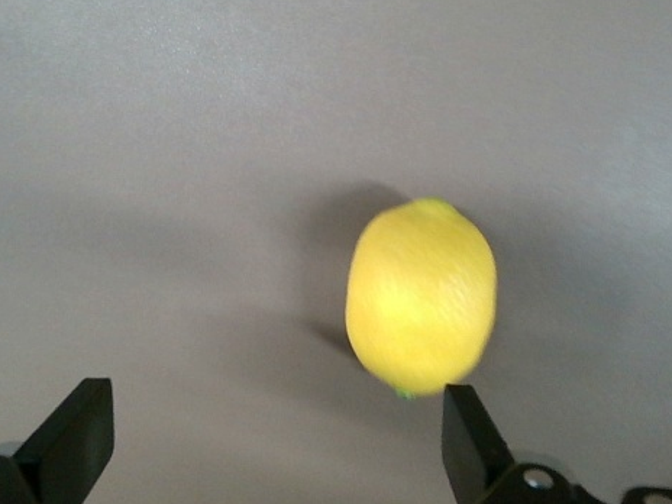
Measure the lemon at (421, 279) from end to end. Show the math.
Real span ≈ 8.2 cm
Endpoints: (421, 199), (421, 394)
Span in the image = 394 − 199 = 195 px
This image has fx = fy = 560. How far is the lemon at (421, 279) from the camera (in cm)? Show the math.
Depth = focal length × real span ÷ span in the image = 560 × 8.2 ÷ 195 = 23.5 cm
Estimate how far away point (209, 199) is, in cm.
27.9
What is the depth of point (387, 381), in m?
0.24
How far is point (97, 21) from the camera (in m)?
0.27
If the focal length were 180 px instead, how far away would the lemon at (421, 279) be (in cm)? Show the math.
Depth = focal length × real span ÷ span in the image = 180 × 8.2 ÷ 195 = 7.6 cm
